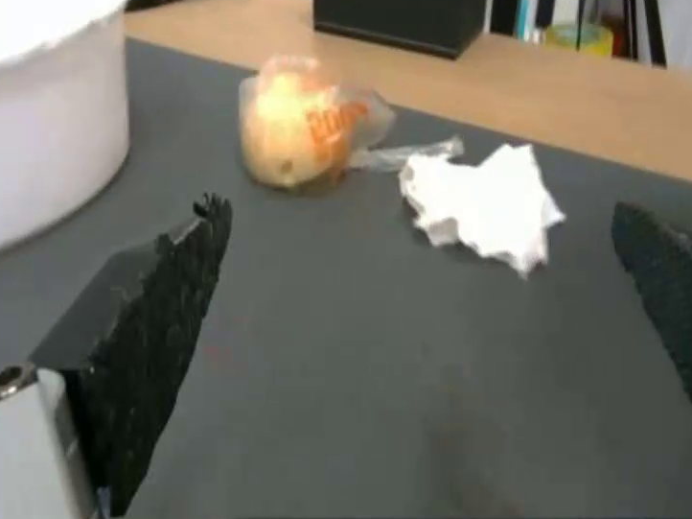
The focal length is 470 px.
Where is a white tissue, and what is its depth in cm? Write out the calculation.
Location: (496, 207)
Edges: (415, 222), (556, 206)
Span in the image = sqrt((556 - 415)^2 + (222 - 206)^2) = 142 px
True span ≈ 9.6 cm
Distance = focal length * true span / span in the image = 470 * 9.6 / 142 = 31.8 cm
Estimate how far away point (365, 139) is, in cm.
35.7
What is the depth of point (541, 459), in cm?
20.6
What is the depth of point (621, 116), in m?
0.439
